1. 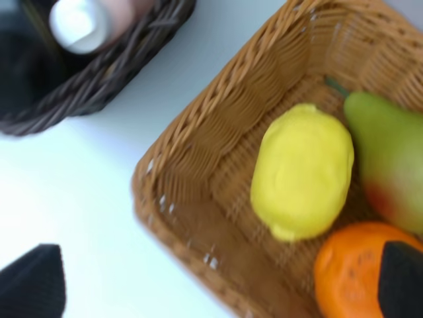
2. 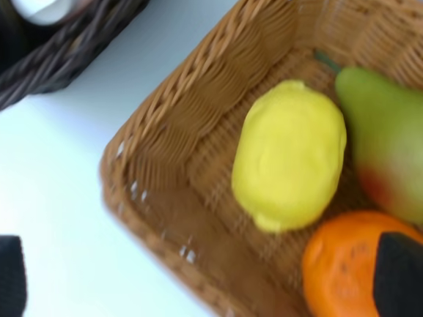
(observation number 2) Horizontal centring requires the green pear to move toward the left.
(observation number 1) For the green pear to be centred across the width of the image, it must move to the left.
